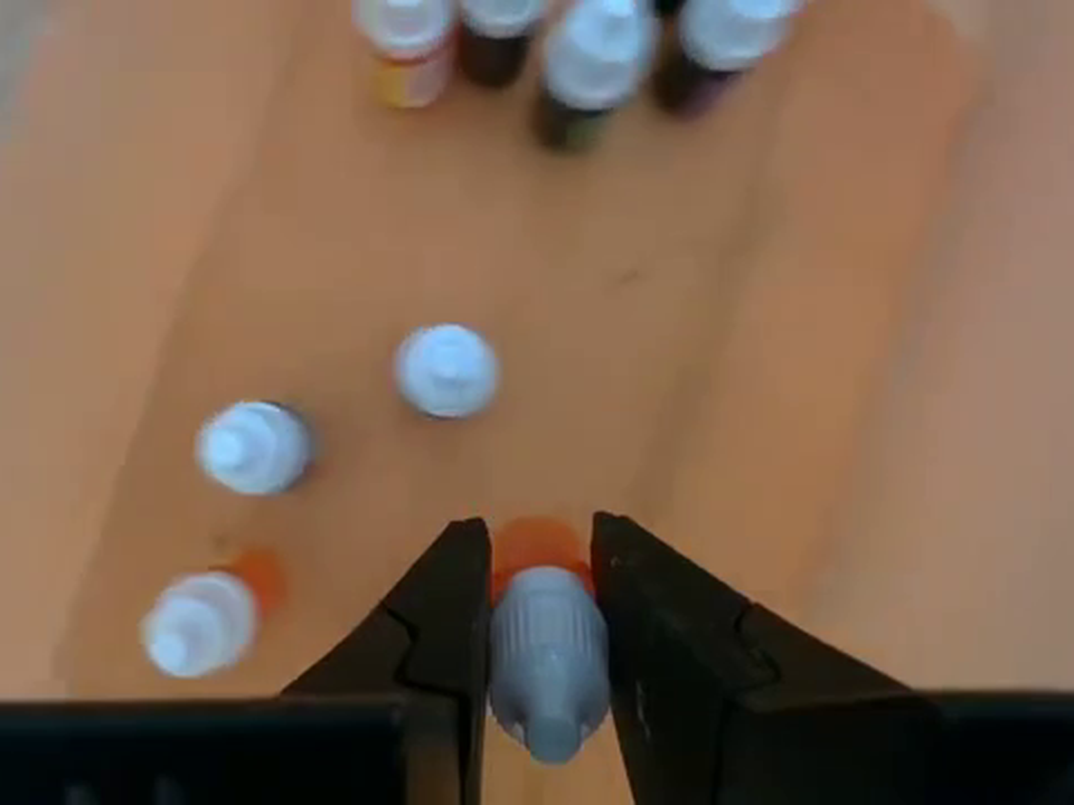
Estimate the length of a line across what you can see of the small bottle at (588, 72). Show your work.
Actual span ≈ 1.9 cm
Edge pixels: (544, 66), (639, 80)
Apparent span = √((639 - 544)² + (80 - 66)²) = 96 px
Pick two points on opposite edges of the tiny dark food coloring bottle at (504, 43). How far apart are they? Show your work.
Actual span ≈ 1.5 cm
Edge pixels: (459, 43), (529, 43)
Apparent span = 529 - 459 = 70 px
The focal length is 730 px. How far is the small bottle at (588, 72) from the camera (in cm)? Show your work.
Distance from the camera = focal length × actual span / apparent span = 730 × 1.9 / 96 = 14.4 cm
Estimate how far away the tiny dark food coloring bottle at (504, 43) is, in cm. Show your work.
Distance from the camera = focal length × actual span / apparent span = 730 × 1.5 / 70 = 15.6 cm
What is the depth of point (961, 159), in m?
0.18
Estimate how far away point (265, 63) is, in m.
0.17
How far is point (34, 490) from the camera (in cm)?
16.7
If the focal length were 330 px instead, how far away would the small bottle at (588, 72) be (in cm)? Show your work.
Distance from the camera = focal length × actual span / apparent span = 330 × 1.9 / 96 = 6.5 cm
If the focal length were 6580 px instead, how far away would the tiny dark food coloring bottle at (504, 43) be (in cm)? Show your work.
Distance from the camera = focal length × actual span / apparent span = 6580 × 1.5 / 70 = 141.0 cm
